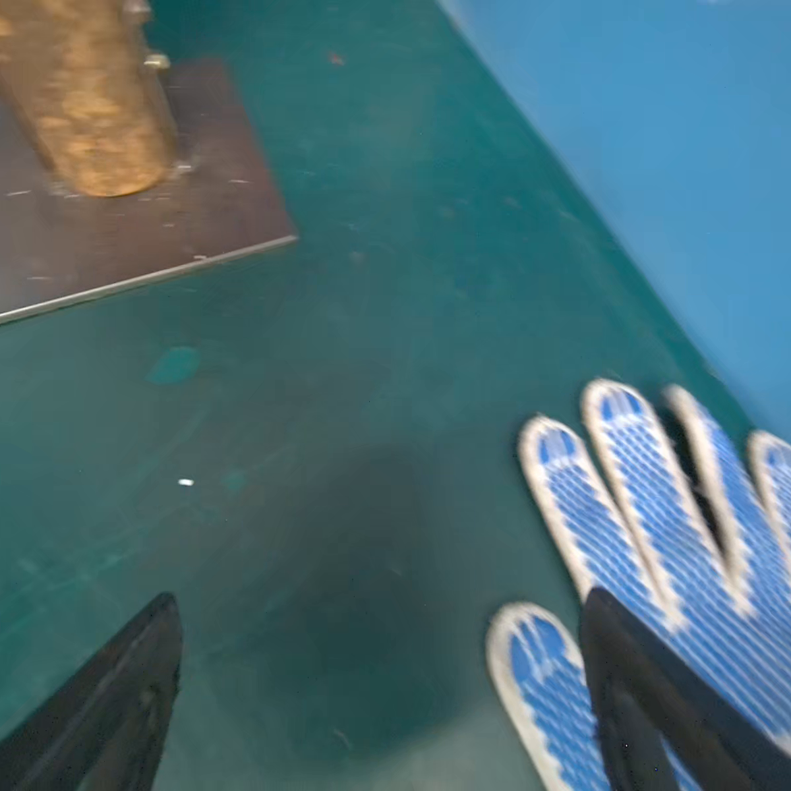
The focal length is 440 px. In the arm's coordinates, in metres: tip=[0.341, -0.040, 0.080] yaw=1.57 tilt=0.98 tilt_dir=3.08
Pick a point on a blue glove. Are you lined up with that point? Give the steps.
Blue glove: at (695, 548)
Spot straight below the gripper: (348, 641)
Gap right in the picture ≈ 0.141 m
Gap up in the picture ≈ 0.033 m
Picture right, in the arm's axes = (cos(yaw), sin(yaw)) = (cos(1.57), sin(1.57)) = (0.001, 1.000)
Picture up, in the arm's axes = (-sin(yaw), cos(yaw)) = (-1.000, 0.001)
Move = gap right * picture right + gap up * picture up = 0.141 * (0.001, 1.000) + 0.033 * (-1.000, 0.001) = (-0.033, 0.141) m
Goal = tip + move = (0.341, -0.040) + (-0.033, 0.141) = (0.308, 0.101) m
Distance to move = sqrt((-0.033)^2 + 0.141^2) = 0.145 m
Lined up (within 0.02 m)? 0.145 >= 0.02, so no
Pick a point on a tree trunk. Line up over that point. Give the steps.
Tree trunk: at (80, 102)
Spot straight below the gripper: (348, 641)
Gap right in the picture ≈ -0.122 m
Gap up in the picture ≈ 0.183 m
Picture right, in the arm's axes = (cos(yaw), sin(yaw)) = (cos(1.57), sin(1.57)) = (0.001, 1.000)
Picture up, in the arm's axes = (-sin(yaw), cos(yaw)) = (-1.000, 0.001)
Move = gap right * picture right + gap up * picture up = -0.122 * (0.001, 1.000) + 0.183 * (-1.000, 0.001) = (-0.183, -0.122) m
Goal = tip + move = (0.341, -0.040) + (-0.183, -0.122) = (0.158, -0.162) m
Distance to move = sqrt((-0.183)^2 + (-0.122)^2) = 0.220 m
Lined up before the move (within 0.02 m)? 0.220 >= 0.02, so no
